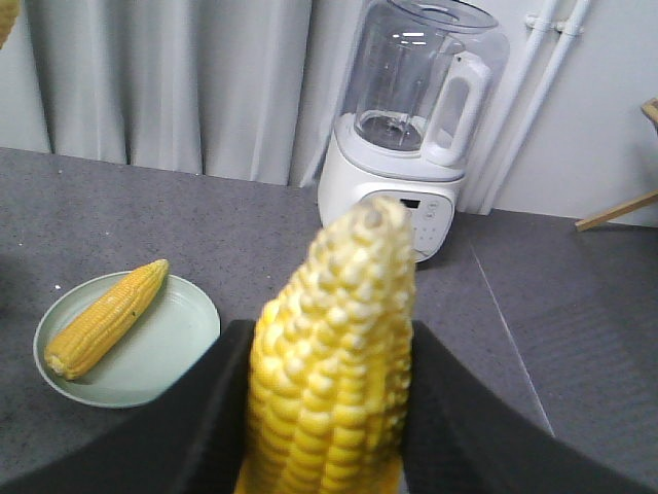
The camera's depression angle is 38°.
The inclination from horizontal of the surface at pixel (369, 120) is 10°.
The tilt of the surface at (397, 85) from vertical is 6°.
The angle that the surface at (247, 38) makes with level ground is 90°.
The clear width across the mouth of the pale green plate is 181 mm.
